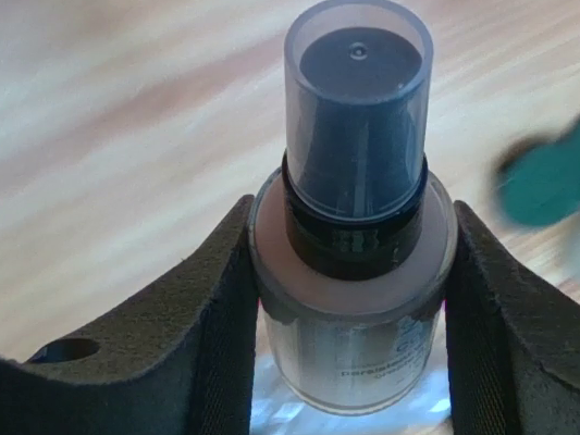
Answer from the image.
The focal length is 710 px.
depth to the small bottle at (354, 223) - 0.104 m
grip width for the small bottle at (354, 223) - 0.035 m
